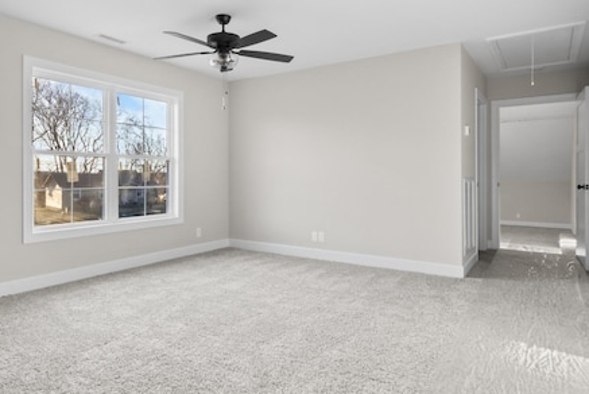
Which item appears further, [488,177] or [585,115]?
[488,177]

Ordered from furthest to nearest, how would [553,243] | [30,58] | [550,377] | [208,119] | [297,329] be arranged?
[553,243] > [208,119] > [30,58] > [297,329] > [550,377]

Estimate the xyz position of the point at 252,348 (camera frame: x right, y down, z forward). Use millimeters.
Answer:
(-270, 950, 2691)

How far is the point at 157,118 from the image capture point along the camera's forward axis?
5283 millimetres

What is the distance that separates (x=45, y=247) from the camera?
3971 mm

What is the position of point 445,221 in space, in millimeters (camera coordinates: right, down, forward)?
(1629, 265, 4774)

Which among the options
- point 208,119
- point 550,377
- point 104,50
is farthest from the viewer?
point 208,119

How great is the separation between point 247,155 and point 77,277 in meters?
2.86

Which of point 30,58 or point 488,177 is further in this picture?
point 488,177

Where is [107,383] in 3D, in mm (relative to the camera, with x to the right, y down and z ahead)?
(-979, 970, 2176)

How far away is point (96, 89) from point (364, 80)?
313cm

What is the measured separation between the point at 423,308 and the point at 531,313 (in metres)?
0.81

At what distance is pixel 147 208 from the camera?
17.1 feet

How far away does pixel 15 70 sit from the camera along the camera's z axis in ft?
12.0

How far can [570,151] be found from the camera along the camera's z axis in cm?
890

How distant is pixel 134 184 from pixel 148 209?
40cm

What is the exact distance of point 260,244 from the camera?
608cm

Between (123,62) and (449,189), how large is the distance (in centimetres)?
392

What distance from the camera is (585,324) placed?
10.8 feet

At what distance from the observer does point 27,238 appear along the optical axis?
3.81 meters

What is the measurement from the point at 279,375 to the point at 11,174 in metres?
3.07

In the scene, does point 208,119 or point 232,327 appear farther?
point 208,119

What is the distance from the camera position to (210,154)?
6011 mm
